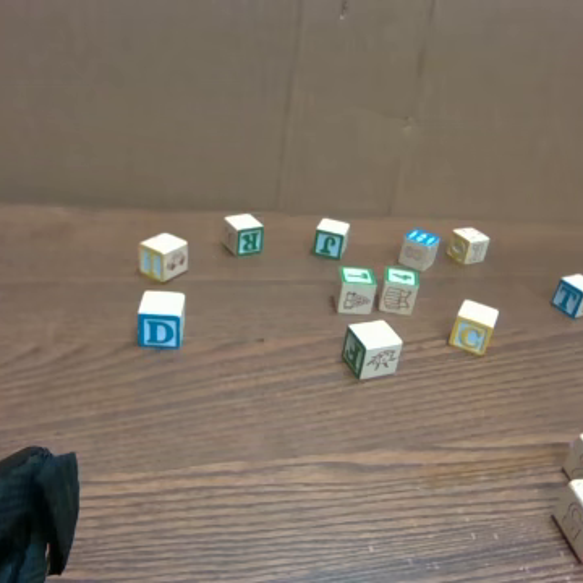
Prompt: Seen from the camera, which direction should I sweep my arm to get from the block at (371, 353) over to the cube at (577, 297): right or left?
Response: right

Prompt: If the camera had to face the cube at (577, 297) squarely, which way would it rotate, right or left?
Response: right

